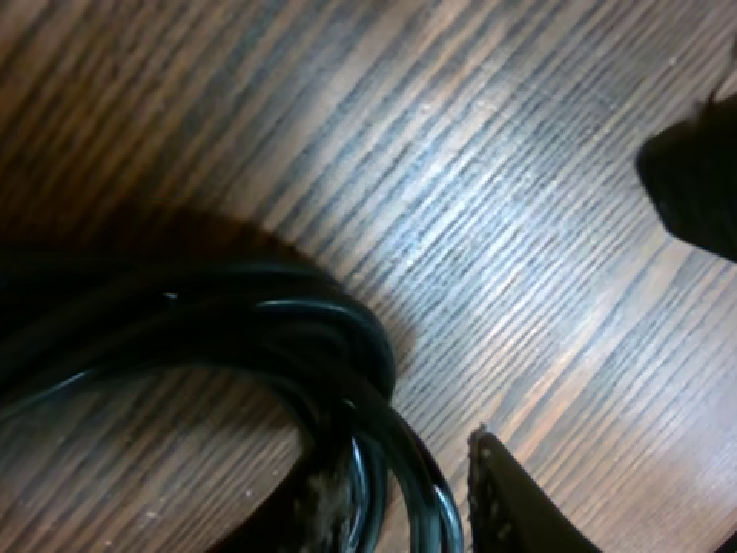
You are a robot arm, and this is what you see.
**By what amount is the spot at pixel (585, 252) deeper than the spot at pixel (177, 214)? I need it in cm. Round it.**
3 cm

**Could you figure out which of the spot at pixel (493, 383) and the spot at pixel (132, 284) is farther away?
1: the spot at pixel (132, 284)
2: the spot at pixel (493, 383)**
2

**The spot at pixel (272, 182) and the spot at pixel (585, 218): which is further from the camera?
1: the spot at pixel (272, 182)
2: the spot at pixel (585, 218)**
2

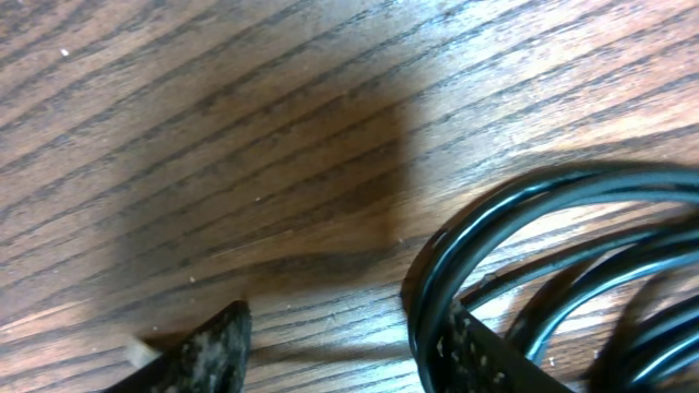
**Could you figure out which of the spot at pixel (21, 51) and the spot at pixel (104, 360) is farther away?
1: the spot at pixel (104, 360)
2: the spot at pixel (21, 51)**
1

**The spot at pixel (215, 83) and the spot at pixel (370, 366): which is further from the camera?
1: the spot at pixel (370, 366)
2: the spot at pixel (215, 83)**
1

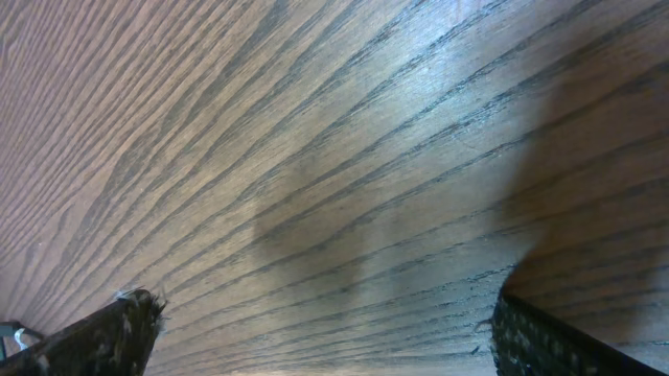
**Could you figure out which of the spot at pixel (237, 307) and the spot at pixel (255, 185) is farther away?
1: the spot at pixel (237, 307)
2: the spot at pixel (255, 185)**
1

**The spot at pixel (220, 51) and the spot at pixel (516, 316): which is further from the camera?
1: the spot at pixel (220, 51)
2: the spot at pixel (516, 316)**
1

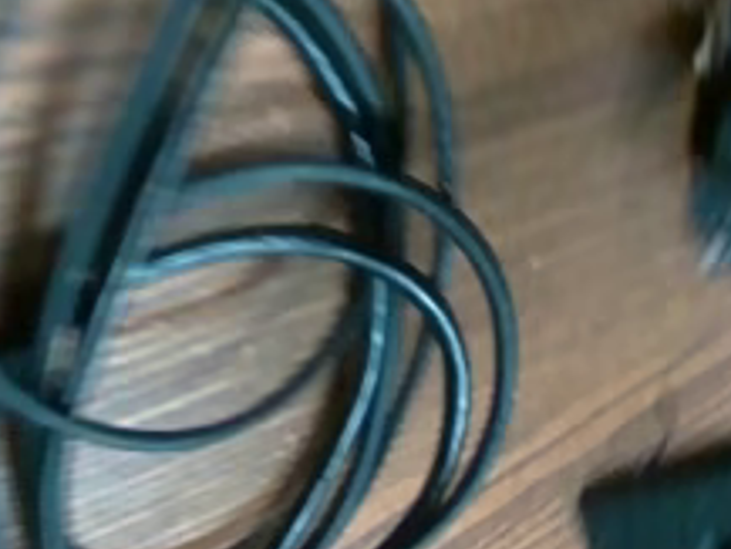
**The spot at pixel (11, 146) and the spot at pixel (146, 287): which is further from the camera?
1: the spot at pixel (11, 146)
2: the spot at pixel (146, 287)**
2

